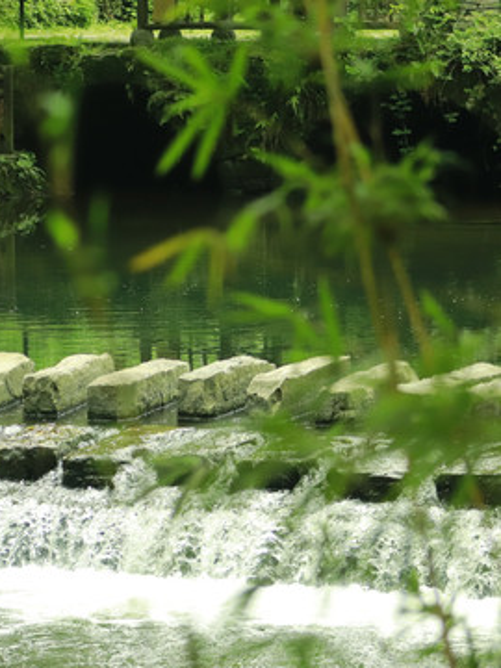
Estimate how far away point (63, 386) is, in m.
14.891
